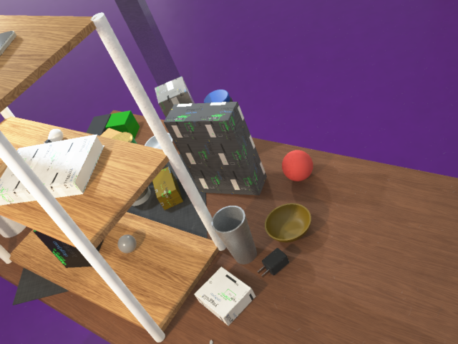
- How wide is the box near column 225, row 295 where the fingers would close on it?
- Roughly 8.9 cm.
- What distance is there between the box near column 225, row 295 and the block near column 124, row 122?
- Roughly 65.1 cm.
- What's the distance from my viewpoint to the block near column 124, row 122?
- Roughly 141.7 cm.
